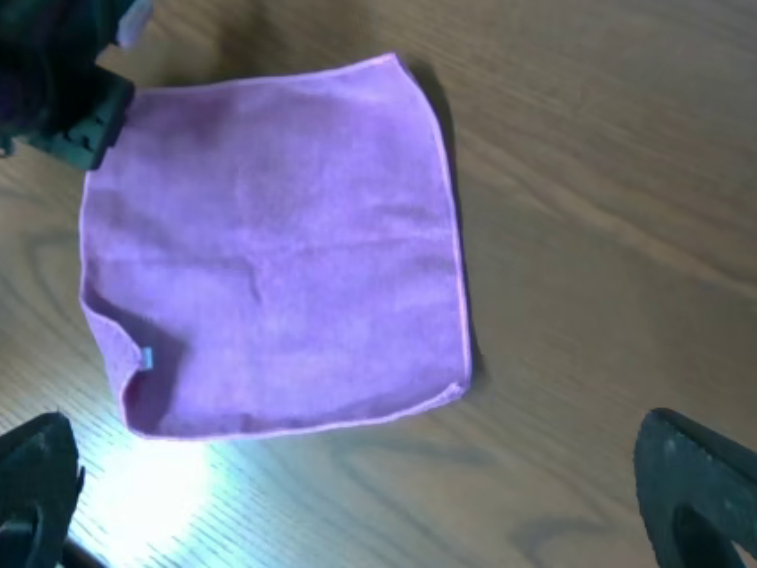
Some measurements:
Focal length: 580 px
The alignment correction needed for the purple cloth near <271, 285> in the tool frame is 61mm left and 143mm down.
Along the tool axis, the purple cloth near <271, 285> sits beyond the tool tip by 322mm.
